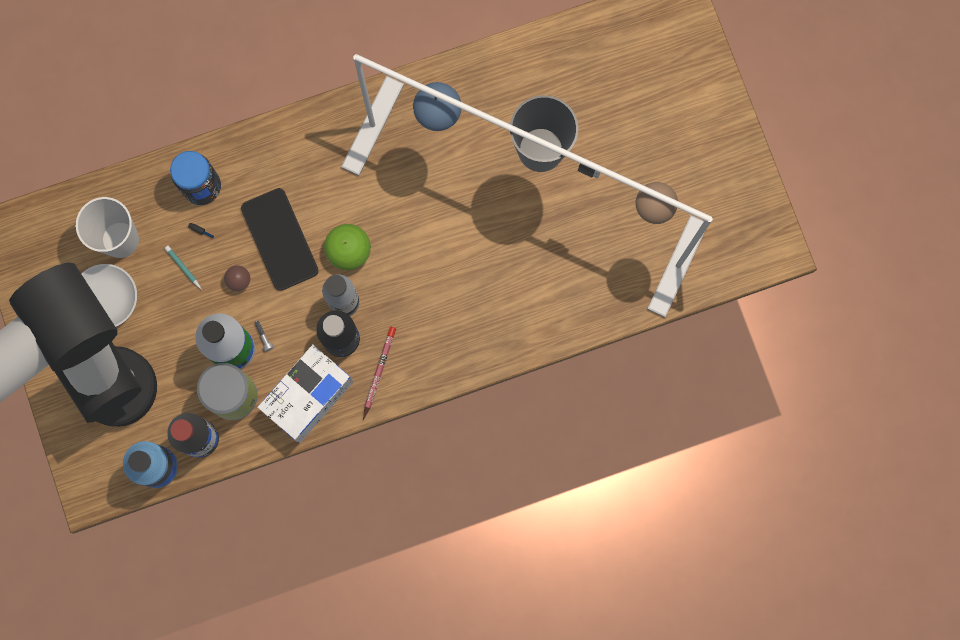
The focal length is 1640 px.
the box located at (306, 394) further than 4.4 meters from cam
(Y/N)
N

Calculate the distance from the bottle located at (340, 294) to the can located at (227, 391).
around 0.22 meters

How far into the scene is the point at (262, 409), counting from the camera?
around 2.40 meters

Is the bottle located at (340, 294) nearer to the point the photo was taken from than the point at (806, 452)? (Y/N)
Y

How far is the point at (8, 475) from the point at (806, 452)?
around 1.64 meters

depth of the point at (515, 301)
around 2.50 meters

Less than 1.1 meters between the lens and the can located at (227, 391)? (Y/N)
N

